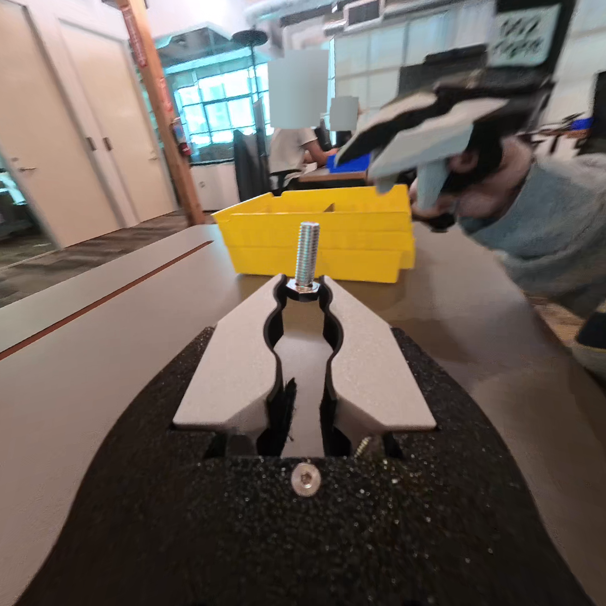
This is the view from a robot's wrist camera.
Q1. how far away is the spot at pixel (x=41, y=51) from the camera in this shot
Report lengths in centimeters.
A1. 291.7 cm

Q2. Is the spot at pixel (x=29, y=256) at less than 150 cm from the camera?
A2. No

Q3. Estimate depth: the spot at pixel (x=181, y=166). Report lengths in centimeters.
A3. 322.3 cm

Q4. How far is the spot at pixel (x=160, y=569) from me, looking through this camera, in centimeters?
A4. 3.9 cm

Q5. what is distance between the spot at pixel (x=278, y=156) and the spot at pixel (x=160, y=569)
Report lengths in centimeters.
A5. 230.9 cm

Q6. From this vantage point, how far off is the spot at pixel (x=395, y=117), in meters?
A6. 0.173 m

